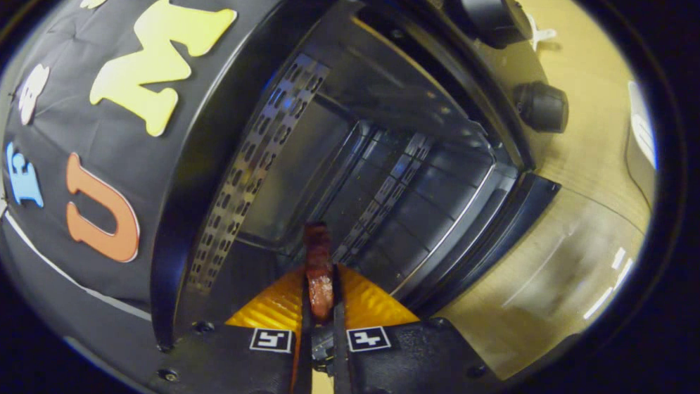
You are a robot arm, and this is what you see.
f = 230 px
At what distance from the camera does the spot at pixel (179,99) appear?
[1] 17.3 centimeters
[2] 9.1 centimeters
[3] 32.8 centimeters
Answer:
[3]
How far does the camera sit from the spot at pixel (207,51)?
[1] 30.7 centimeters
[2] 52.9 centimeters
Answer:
[1]
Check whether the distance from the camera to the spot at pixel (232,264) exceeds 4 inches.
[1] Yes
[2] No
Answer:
[1]
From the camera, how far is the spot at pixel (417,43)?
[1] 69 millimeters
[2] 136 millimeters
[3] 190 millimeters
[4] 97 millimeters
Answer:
[1]
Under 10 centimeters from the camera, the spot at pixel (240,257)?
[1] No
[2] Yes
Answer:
[1]
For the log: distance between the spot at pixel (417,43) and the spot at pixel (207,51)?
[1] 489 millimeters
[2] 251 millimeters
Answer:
[1]
